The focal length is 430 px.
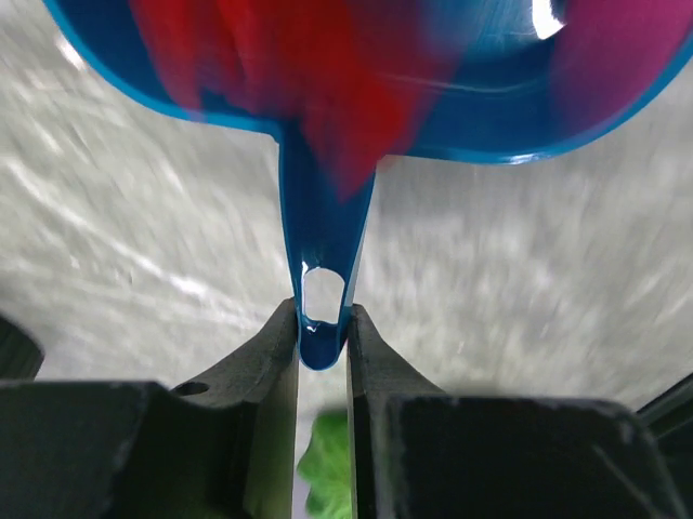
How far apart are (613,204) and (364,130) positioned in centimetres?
9.3

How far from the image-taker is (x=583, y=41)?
9.0cm

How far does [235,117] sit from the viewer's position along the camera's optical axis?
0.10m

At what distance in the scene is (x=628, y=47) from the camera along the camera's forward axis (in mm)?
83

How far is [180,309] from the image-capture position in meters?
0.24

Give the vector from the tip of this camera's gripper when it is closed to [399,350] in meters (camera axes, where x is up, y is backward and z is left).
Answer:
(-0.033, -0.094, -0.037)

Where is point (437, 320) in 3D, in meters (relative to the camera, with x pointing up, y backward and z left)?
(-0.029, -0.212, -0.046)

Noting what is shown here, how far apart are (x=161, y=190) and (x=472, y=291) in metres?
0.14

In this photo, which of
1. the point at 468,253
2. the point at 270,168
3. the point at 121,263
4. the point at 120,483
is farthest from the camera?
the point at 121,263

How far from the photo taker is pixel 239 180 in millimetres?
156

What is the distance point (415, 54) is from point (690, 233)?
0.12 metres

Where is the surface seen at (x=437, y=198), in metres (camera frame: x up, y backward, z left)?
(0.022, -0.149, -0.033)

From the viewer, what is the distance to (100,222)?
0.619 feet

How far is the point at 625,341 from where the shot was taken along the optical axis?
20.2 centimetres

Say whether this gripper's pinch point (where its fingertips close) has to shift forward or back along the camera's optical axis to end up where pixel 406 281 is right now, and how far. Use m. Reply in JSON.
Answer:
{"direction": "forward", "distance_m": 0.041}

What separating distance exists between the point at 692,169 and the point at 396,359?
10.9cm

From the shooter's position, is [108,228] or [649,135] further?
[108,228]

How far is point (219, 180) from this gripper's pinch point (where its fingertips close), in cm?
6.4

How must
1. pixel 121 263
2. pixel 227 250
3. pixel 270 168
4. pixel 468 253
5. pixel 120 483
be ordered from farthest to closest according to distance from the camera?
pixel 121 263 → pixel 227 250 → pixel 468 253 → pixel 270 168 → pixel 120 483

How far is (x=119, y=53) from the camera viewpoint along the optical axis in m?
0.09

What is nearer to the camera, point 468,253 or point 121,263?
point 468,253

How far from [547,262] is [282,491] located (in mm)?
130

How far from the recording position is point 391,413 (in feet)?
0.11

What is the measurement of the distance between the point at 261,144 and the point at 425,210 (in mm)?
62

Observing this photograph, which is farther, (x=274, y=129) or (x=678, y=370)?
(x=678, y=370)

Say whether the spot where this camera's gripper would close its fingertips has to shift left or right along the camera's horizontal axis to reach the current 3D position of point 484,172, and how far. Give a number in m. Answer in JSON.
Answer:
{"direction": "right", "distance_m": 0.051}

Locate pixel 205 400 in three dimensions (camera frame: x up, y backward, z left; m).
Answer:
(-0.022, -0.068, 0.022)
